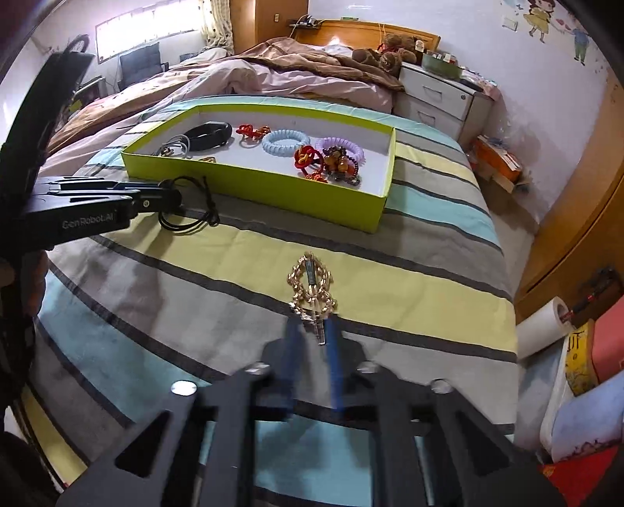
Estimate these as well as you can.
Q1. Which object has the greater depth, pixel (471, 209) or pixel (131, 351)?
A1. Pixel (471, 209).

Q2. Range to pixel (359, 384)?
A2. Approx. 7.6cm.

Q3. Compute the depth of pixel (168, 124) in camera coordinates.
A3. Approx. 24.1cm.

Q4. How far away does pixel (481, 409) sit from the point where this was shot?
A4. Approx. 9.5cm.

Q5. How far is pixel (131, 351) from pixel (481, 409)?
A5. Approx. 21.2cm.

